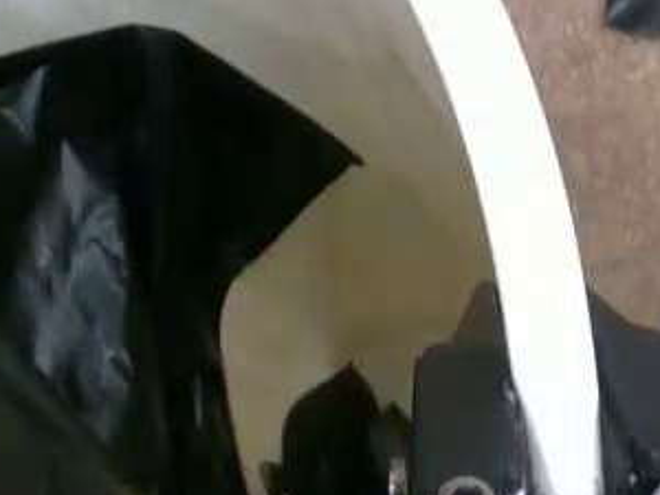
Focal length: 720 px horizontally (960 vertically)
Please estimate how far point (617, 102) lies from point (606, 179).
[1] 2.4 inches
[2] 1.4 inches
2
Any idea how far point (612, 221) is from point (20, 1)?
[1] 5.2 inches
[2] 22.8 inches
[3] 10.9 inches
3
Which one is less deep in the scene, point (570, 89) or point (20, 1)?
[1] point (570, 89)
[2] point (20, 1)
2
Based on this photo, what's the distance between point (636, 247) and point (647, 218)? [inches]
0.5 inches
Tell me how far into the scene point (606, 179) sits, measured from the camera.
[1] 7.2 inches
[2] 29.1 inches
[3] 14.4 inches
3
